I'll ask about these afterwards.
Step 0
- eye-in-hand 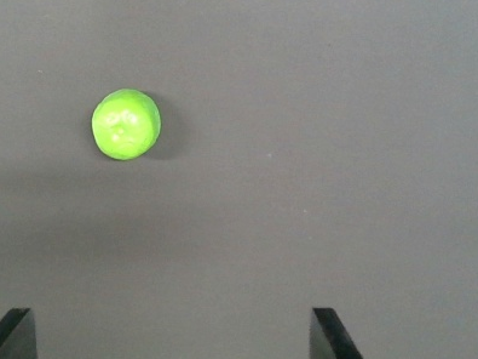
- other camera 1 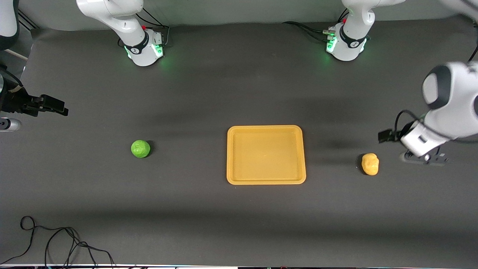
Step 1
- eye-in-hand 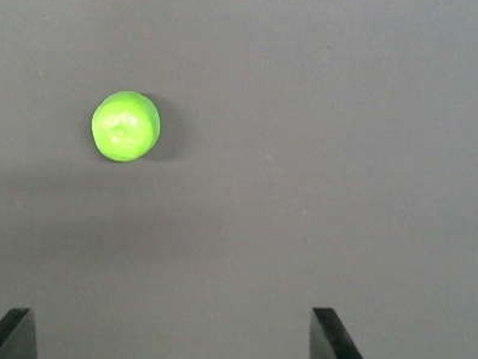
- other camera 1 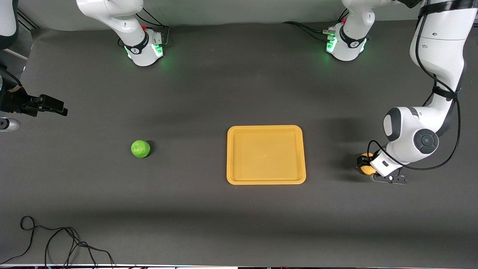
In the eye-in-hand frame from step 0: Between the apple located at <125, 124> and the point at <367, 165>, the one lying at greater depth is the point at <367, 165>.
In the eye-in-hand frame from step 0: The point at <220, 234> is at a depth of 61 cm.
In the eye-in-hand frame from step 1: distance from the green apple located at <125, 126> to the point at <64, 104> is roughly 11 cm
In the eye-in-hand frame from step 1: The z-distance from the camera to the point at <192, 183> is 58 cm.
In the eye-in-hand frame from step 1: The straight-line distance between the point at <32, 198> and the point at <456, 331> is 60 cm.
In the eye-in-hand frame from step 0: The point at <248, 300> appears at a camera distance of 64 cm.
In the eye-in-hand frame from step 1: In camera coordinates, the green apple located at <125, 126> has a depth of 49 cm.
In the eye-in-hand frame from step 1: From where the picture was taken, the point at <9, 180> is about 56 cm away.
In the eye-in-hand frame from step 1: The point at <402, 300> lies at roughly 65 cm from the camera.
